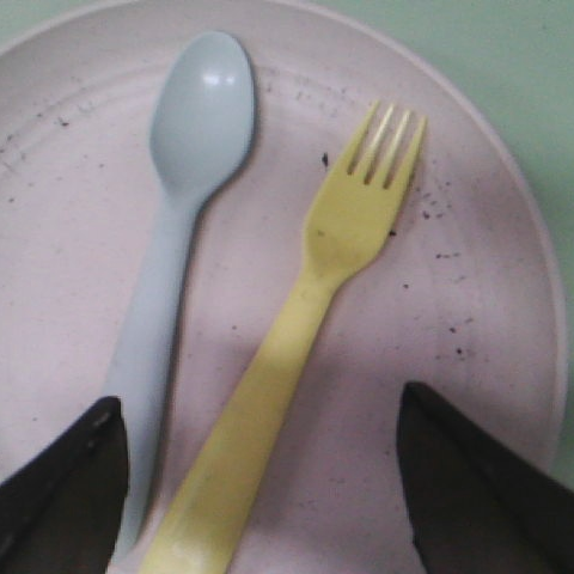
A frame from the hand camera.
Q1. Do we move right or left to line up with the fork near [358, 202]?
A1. Right, judging by the image.

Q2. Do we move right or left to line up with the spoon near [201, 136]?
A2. Left, judging by the image.

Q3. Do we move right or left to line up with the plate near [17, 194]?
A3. Left, judging by the image.

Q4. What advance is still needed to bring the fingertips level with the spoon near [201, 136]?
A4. Around 8.6 centimetres forward.

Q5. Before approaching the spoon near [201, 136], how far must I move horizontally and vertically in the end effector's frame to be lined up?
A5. The gripper should go 2.1 centimetres left and 4.7 centimetres up.

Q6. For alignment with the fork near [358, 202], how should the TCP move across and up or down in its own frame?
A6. The sideways and vertical offset from the gripper's axis to the fork near [358, 202] is 2.7 centimetres right and 2.8 centimetres up.

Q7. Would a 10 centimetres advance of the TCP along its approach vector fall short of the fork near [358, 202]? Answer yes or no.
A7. no

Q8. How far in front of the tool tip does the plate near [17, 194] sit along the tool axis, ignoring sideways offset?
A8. Looks like 8.5 centimetres.

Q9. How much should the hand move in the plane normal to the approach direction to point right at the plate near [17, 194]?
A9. It's 7.9 centimetres left and 2.9 centimetres up.

